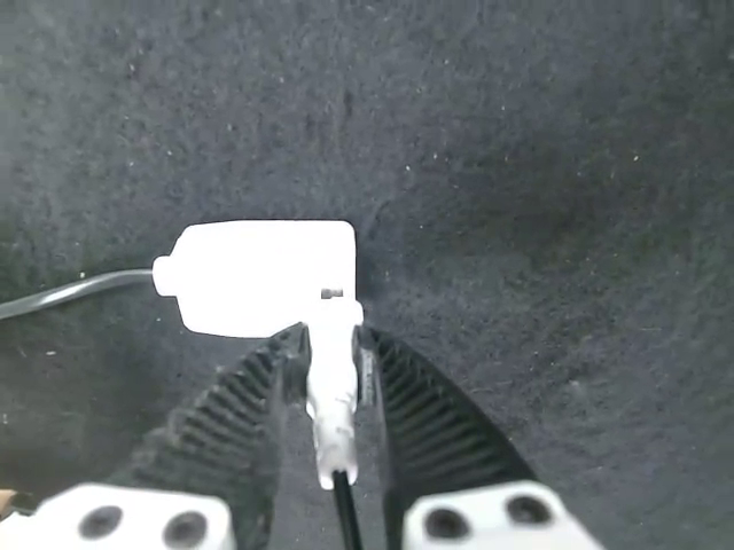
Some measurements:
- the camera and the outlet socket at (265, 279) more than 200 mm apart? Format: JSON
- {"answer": false}
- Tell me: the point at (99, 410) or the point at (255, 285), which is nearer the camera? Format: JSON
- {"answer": "point at (255, 285)"}
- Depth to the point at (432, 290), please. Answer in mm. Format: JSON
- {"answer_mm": 158}
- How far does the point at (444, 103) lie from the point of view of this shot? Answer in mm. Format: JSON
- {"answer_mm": 125}
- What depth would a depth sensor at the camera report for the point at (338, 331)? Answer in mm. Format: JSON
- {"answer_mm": 128}
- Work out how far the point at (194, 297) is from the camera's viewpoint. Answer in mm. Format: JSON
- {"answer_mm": 145}
